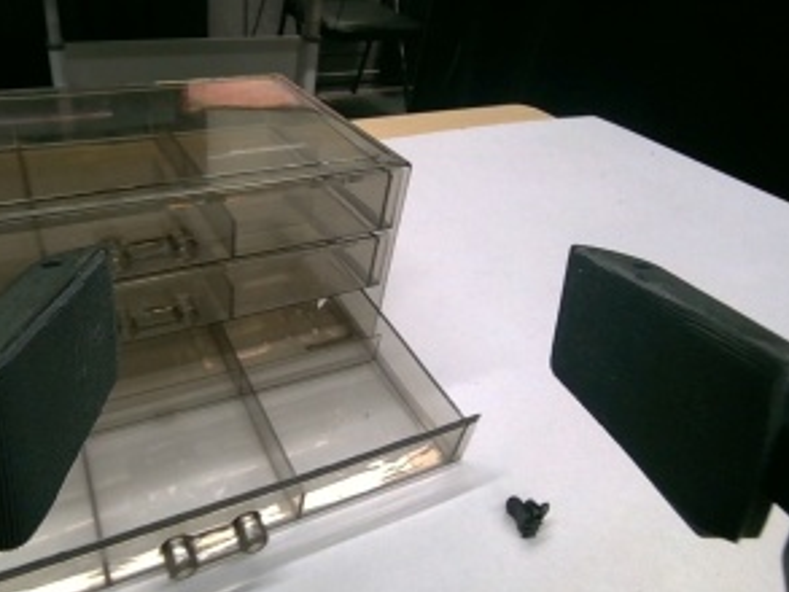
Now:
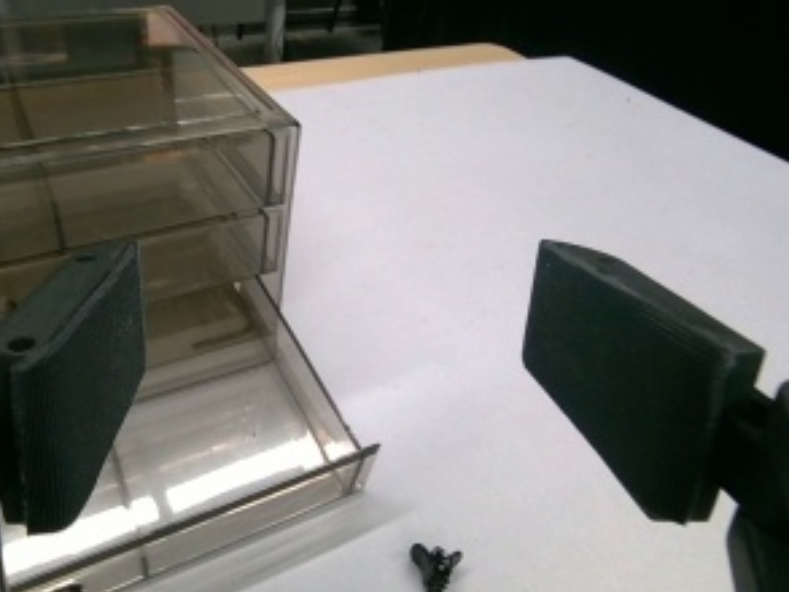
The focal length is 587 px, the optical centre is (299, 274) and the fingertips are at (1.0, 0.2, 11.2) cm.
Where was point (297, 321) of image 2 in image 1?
[398, 326]
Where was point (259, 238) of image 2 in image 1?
[367, 257]
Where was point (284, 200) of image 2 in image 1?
[392, 225]
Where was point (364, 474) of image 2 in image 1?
[465, 443]
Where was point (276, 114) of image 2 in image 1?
[391, 157]
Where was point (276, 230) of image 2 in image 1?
[383, 250]
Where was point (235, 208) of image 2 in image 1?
[339, 234]
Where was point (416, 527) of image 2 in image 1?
[509, 488]
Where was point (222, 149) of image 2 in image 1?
[333, 186]
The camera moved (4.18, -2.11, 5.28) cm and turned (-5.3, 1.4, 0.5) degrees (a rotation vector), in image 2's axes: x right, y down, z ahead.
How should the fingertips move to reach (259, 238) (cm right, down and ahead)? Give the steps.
Same point in image 1: (367, 257)
Lens distortion: small
With the camera's turn undone = (367, 257) rotated by (5.3, -1.4, -0.5) degrees = (353, 202)
Disparity in x = 353 - 259 = 94 px
Pixels from centre = 353 - 299 = 54 px
Depth = (focal length * move right - pixels from centre * move ahead) / disparity = (587 * 4.18 - 54 * 5.28) / 94 = (2453.66 - 285.12) / 94 = 2168.54 / 94 = 23.1 cm
Right of the camera = (x - centre x) * depth / focal length = (259 - 299) * 23.1 / 587 = -1.6 cm
Down from the camera = (y - centre y) * depth / focal length = (238 - 274) * 23.1 / 587 = -1.4 cm
From the fingertips = (right, down, depth) - fingertips = (-1.6, -1.4, 23.1) - (1.0, 0.2, 11.2) = (-2.6, -1.6, 11.9) cm
Between the fingers? no
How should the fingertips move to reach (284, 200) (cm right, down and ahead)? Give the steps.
Same point in image 1: (392, 225)
Lens distortion: small
With the camera's turn undone = (392, 225) rotated by (5.3, -1.4, -0.5) degrees = (378, 169)
Disparity in x = 378 - 284 = 94 px
Pixels from centre = 378 - 299 = 79 px
Depth = (focal length * move right - pixels from centre * move ahead) / disparity = (587 * 4.18 - 79 * 5.28) / 94 = (2453.66 - 417.12) / 94 = 2036.54 / 94 = 21.7 cm
Right of the camera = (x - centre x) * depth / focal length = (284 - 299) * 21.7 / 587 = -0.6 cm
Down from the camera = (y - centre y) * depth / focal length = (200 - 274) * 21.7 / 587 = -2.7 cm
From the fingertips = (right, down, depth) - fingertips = (-0.6, -2.7, 21.7) - (1.0, 0.2, 11.2) = (-1.6, -2.9, 10.5) cm
Between the fingers? no
